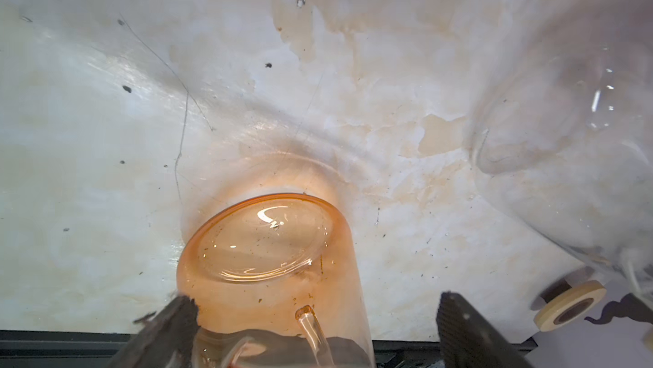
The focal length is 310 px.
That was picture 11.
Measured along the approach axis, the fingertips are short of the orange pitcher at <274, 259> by 7.7 centimeters.
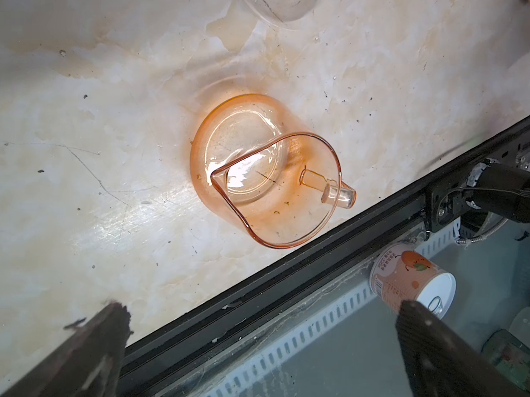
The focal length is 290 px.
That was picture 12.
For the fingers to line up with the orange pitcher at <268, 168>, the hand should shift 1.0 centimeters right.
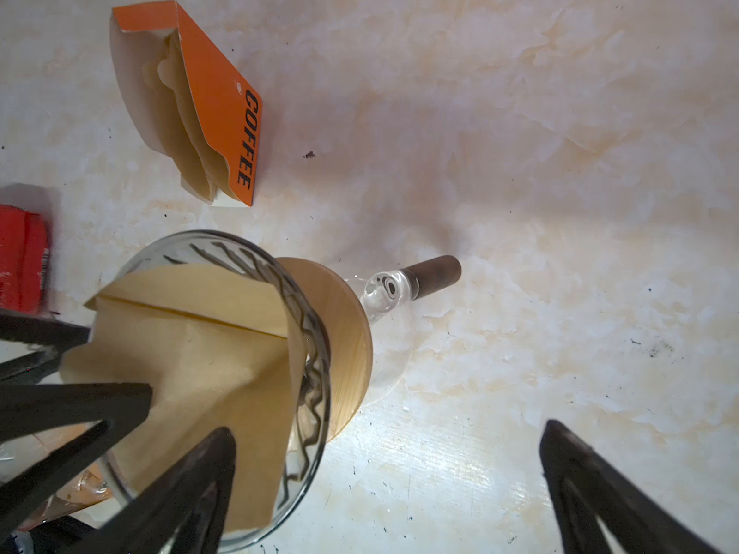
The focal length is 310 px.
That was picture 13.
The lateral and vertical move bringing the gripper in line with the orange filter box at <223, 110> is 13.6 centimeters left and 7.7 centimeters up.
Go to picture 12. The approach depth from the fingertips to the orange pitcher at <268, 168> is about 17.8 centimeters.
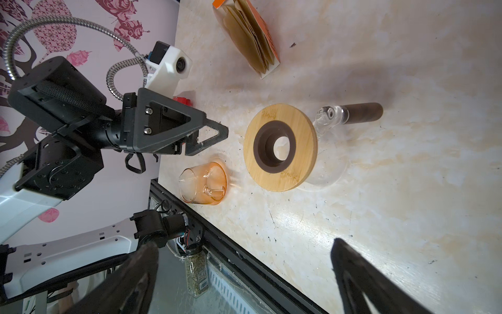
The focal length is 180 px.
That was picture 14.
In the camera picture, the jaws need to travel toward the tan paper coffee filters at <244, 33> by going up.
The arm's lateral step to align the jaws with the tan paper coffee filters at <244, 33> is 0.6 centimeters right.
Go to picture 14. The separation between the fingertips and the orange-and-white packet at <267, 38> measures 34.6 centimeters.
